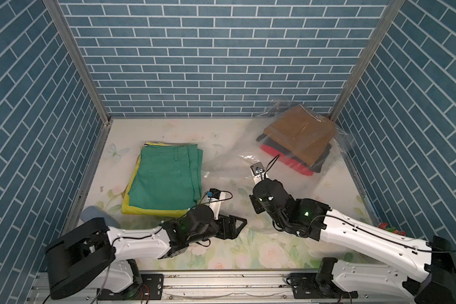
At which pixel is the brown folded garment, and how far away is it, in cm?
(298, 130), 107.6 cm
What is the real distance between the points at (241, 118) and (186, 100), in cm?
30.5
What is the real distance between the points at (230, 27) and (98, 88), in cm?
67.0
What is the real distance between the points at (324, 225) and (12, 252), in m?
0.833
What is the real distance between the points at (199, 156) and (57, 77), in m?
0.606
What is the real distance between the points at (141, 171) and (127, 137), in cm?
29.9
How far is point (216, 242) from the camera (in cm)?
84.4
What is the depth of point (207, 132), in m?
1.177
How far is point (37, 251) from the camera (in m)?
0.776
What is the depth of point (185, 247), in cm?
63.5
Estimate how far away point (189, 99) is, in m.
1.187
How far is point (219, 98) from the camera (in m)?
1.181
